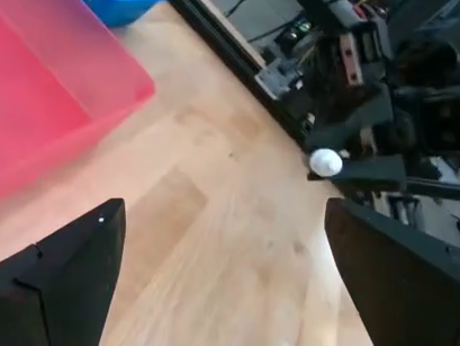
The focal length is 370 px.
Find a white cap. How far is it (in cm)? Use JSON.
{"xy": [326, 161], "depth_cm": 24.0}
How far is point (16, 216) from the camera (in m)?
0.224
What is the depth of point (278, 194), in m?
0.452
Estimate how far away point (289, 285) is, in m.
0.360
